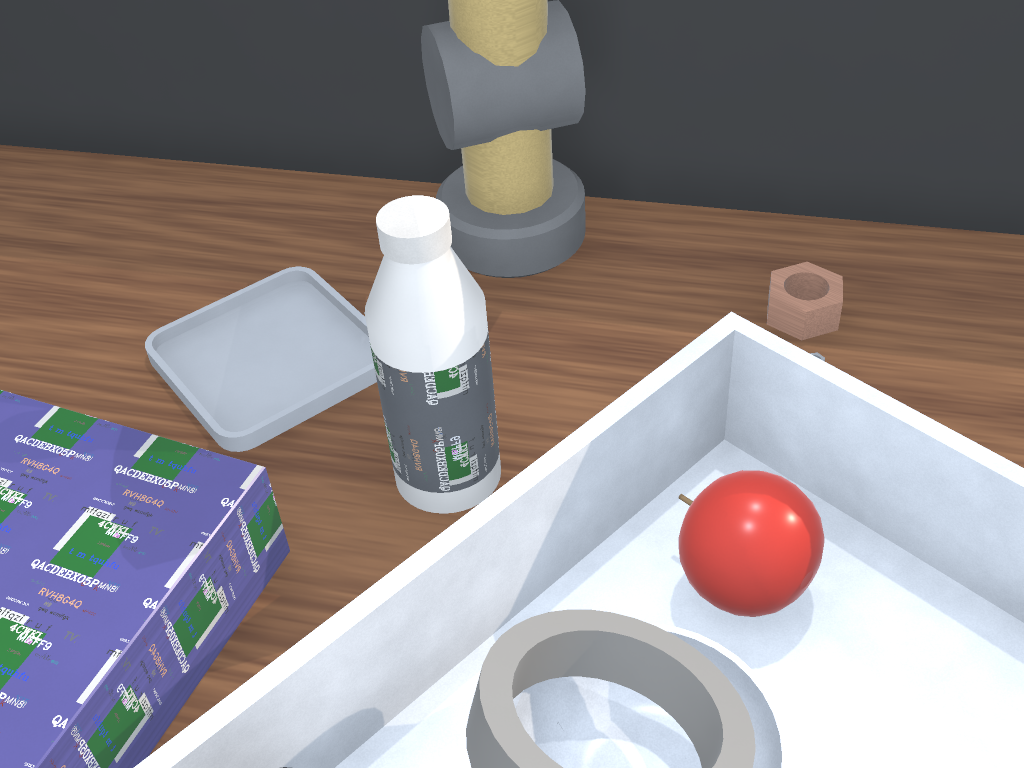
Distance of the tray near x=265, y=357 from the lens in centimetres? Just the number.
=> 65.2
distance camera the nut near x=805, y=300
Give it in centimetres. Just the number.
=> 63.4
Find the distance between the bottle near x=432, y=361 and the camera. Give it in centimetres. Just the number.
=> 49.9
